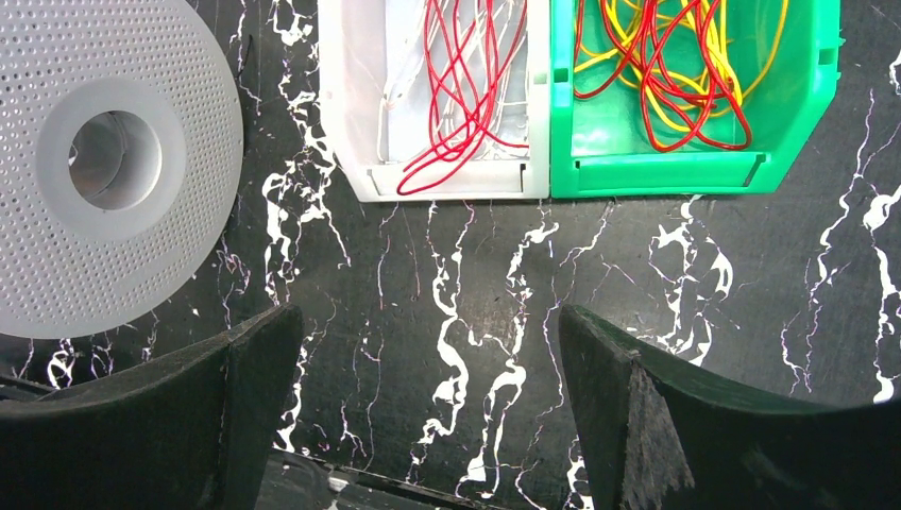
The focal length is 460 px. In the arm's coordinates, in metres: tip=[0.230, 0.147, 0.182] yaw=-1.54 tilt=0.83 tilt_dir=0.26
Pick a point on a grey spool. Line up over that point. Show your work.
Grey spool: pixel (120, 108)
Going straight down, the gripper lands at: (496, 269)
Error right in the picture ≈ -0.194 m
Error up in the picture ≈ 0.095 m
Picture right, in the arm's axes = (cos(yaw), sin(yaw)) = (cos(-1.54), sin(-1.54)) = (0.031, -1.000)
Picture up, in the arm's axes = (-sin(yaw), cos(yaw)) = (1.000, 0.031)
Move = error right * picture right + error up * picture up = -0.194 * (0.031, -1.000) + 0.095 * (1.000, 0.031) = (0.089, 0.197) m
Target = tip + move = (0.230, 0.147) + (0.089, 0.197) = (0.319, 0.344) m
Length of the move = sqrt(0.089^2 + 0.197^2) = 0.216 m
Lined up to begin with (within 0.02 m)? 0.216 >= 0.02, so no
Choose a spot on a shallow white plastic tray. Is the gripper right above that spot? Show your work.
Shallow white plastic tray: pixel (364, 26)
Going straight down, the gripper lands at: (496, 269)
Error right in the picture ≈ -0.071 m
Error up in the picture ≈ 0.149 m
Picture right, in the arm's axes = (cos(yaw), sin(yaw)) = (cos(-1.54), sin(-1.54)) = (0.031, -1.000)
Picture up, in the arm's axes = (-sin(yaw), cos(yaw)) = (1.000, 0.031)
Move = error right * picture right + error up * picture up = -0.071 * (0.031, -1.000) + 0.149 * (1.000, 0.031) = (0.147, 0.076) m
Target = tip + move = (0.230, 0.147) + (0.147, 0.076) = (0.377, 0.223) m
Length of the move = sqrt(0.147^2 + 0.076^2) = 0.165 m
Lined up (within 0.02 m)? 0.165 >= 0.02, so no
